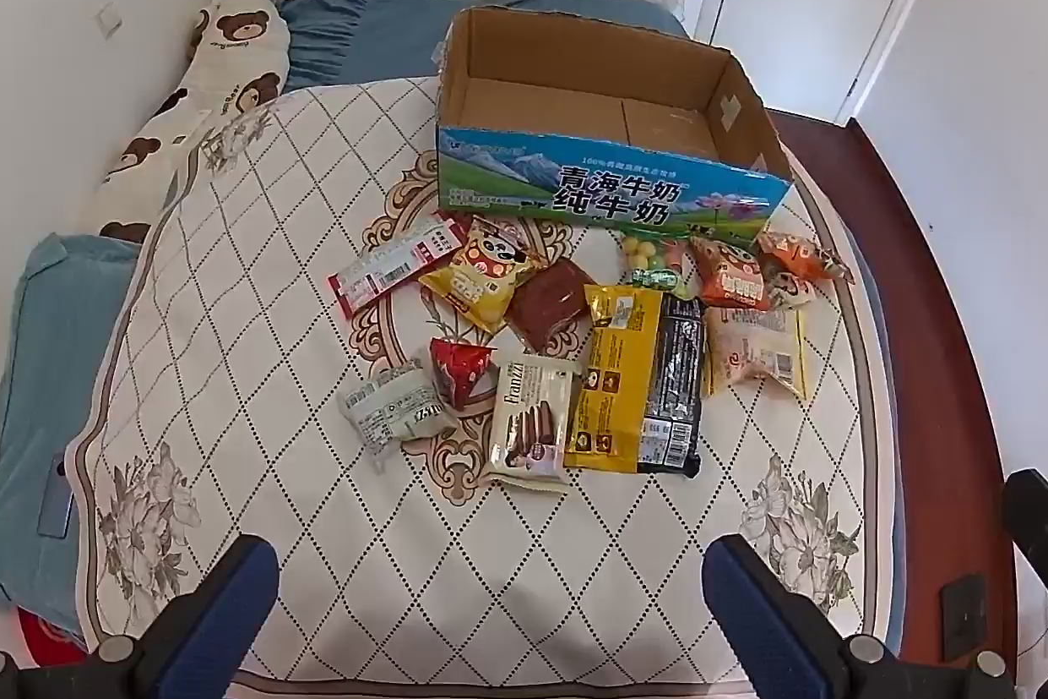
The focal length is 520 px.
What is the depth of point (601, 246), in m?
0.481
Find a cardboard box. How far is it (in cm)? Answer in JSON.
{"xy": [561, 115], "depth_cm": 54.3}
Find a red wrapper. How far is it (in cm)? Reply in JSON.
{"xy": [458, 363], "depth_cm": 45.1}
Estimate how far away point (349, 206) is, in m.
0.515
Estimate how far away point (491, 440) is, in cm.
43.0
